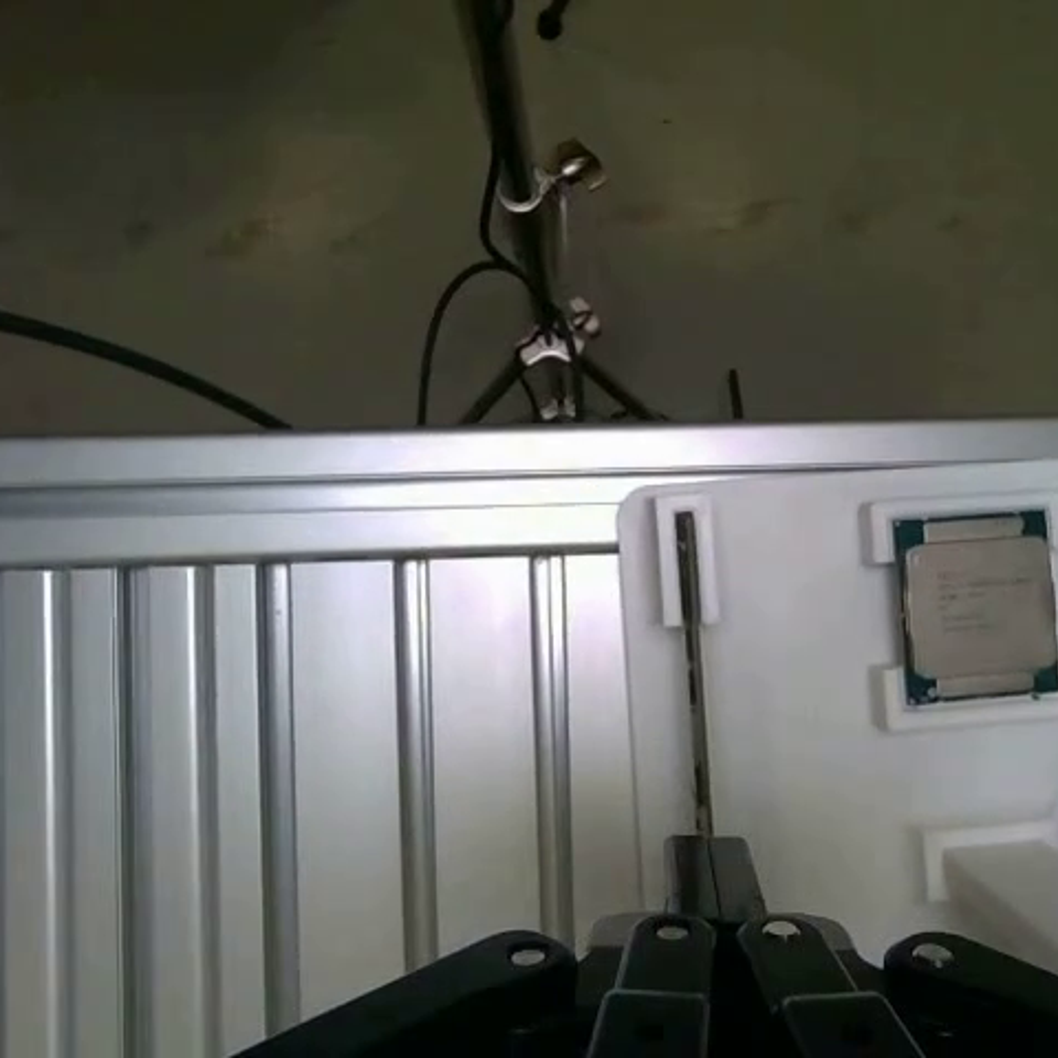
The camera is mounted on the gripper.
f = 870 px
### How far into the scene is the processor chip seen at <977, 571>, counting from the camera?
24.0cm.

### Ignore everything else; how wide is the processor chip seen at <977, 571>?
4.2cm.

